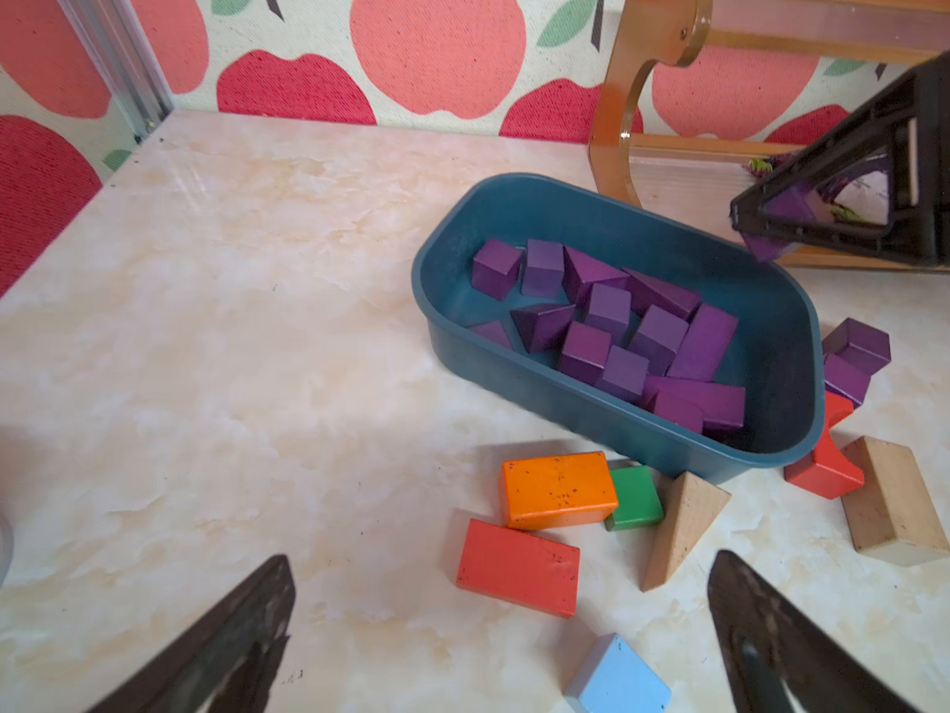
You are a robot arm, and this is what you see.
Which way, up or down in its own camera frame, should the end effector shift to point directly at the dark teal storage bin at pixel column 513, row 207?
A: down B: up

B

How big is the sideways gap from the hand to the red block at pixel column 521, row 569, and which way?

Right by 13 mm.

How far left or right of the fingertips is the dark teal storage bin?

Right by 14 mm.

The tan block at pixel column 896, row 528 — how far ahead of the fingertips along the approach axis?
A: 92 mm B: 50 mm

A

